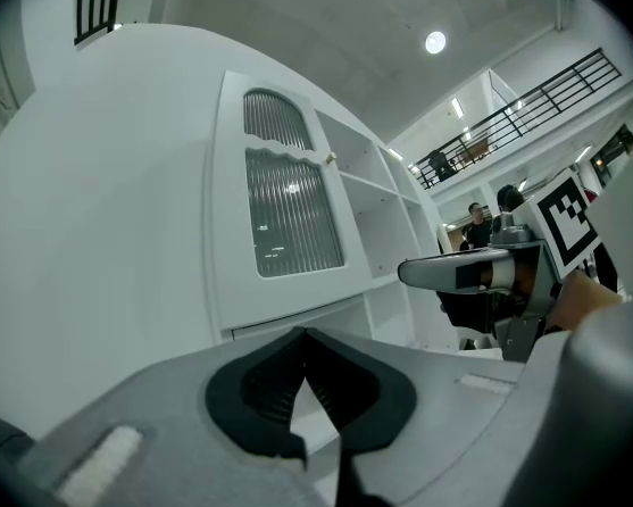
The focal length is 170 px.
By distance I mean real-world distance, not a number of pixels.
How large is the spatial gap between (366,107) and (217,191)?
5.05 m

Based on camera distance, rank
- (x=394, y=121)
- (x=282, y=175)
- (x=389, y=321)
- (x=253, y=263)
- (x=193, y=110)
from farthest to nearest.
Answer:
(x=394, y=121), (x=389, y=321), (x=193, y=110), (x=282, y=175), (x=253, y=263)

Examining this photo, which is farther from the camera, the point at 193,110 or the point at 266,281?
the point at 193,110

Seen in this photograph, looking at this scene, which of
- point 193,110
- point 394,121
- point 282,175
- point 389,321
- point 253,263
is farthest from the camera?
point 394,121

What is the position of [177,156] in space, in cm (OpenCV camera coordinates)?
(-45.1, -32.1, 41.1)

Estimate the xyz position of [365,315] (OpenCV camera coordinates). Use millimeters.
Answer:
(113, 142, 380)

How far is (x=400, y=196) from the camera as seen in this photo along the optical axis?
70.2 cm

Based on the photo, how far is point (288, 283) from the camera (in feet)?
0.83

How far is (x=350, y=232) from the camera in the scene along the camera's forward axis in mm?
372

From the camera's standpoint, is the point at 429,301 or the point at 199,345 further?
the point at 429,301

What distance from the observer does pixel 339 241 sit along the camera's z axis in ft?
1.16

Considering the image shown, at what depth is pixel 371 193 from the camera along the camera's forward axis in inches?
24.68

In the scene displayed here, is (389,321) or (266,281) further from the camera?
(389,321)

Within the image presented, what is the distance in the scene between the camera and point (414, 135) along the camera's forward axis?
4093mm

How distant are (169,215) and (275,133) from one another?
1.179ft

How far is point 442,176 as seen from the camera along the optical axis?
3.61m

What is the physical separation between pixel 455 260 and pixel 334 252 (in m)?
0.23

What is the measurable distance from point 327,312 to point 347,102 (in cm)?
490.4

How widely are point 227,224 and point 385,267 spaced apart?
0.70 meters

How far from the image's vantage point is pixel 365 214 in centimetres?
80.7

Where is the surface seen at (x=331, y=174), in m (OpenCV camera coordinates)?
(0.038, -0.192, 0.395)

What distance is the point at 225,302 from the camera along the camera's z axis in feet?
0.64

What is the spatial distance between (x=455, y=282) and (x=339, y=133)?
770 mm
